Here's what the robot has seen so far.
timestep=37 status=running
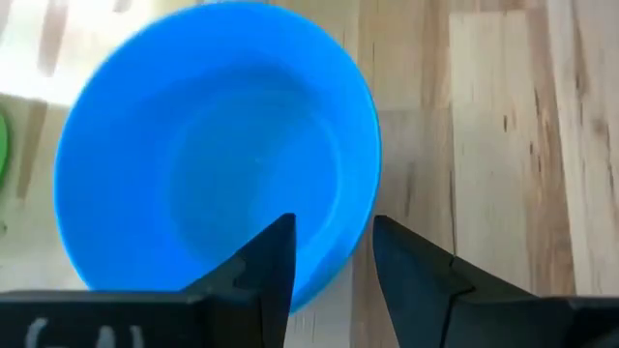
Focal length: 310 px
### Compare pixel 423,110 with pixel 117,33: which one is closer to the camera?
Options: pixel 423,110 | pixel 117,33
pixel 423,110

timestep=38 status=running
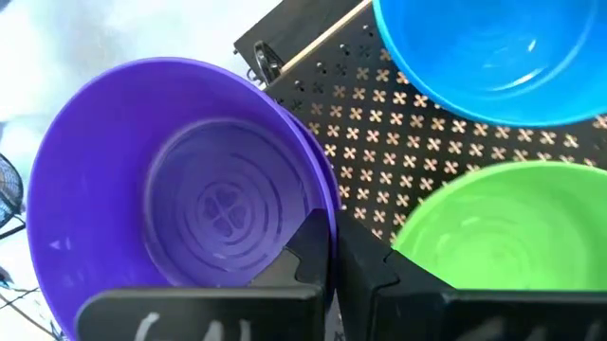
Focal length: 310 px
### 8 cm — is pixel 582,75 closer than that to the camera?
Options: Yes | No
No

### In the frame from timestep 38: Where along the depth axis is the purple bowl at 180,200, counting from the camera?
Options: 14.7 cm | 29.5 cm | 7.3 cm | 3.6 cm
14.7 cm

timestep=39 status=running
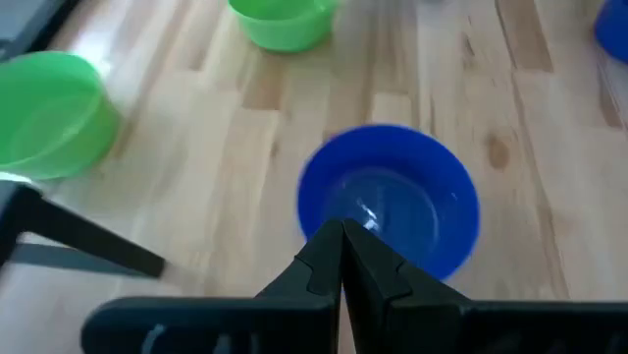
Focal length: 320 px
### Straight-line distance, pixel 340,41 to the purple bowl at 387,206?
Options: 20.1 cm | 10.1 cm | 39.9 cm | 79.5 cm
20.1 cm

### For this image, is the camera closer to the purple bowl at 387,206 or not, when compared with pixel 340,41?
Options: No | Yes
Yes

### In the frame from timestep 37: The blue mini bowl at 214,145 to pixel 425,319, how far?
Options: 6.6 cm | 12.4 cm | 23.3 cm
12.4 cm

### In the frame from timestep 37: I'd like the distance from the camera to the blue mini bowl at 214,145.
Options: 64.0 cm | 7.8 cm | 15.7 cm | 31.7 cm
15.7 cm

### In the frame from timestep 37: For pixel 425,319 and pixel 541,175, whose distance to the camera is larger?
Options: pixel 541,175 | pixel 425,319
pixel 541,175

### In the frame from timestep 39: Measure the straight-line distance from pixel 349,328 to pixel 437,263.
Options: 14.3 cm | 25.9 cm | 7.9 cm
7.9 cm

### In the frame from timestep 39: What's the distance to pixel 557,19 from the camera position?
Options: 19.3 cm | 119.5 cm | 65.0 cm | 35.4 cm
35.4 cm

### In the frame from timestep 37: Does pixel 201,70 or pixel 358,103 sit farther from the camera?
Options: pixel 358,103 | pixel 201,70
pixel 201,70

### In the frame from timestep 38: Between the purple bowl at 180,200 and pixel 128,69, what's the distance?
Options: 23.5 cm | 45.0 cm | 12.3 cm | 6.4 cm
6.4 cm

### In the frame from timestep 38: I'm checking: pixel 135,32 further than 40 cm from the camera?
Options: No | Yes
Yes

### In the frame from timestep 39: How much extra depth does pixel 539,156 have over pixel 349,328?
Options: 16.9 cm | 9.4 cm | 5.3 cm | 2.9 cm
5.3 cm

